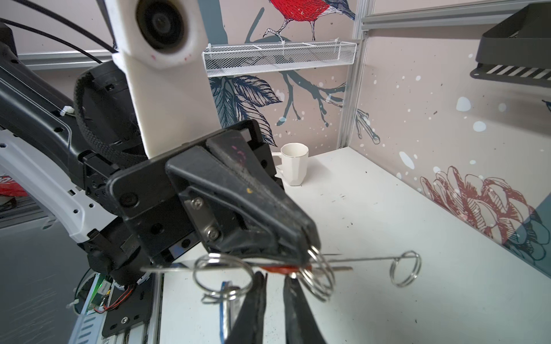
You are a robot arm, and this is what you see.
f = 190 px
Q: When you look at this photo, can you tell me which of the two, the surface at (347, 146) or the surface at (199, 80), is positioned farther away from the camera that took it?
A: the surface at (347, 146)
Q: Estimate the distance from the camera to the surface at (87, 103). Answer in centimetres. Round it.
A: 15 cm
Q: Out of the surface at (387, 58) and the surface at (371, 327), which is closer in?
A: the surface at (371, 327)
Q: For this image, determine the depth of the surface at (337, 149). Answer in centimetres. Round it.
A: 89 cm
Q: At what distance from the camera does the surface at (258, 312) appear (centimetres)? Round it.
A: 7 cm
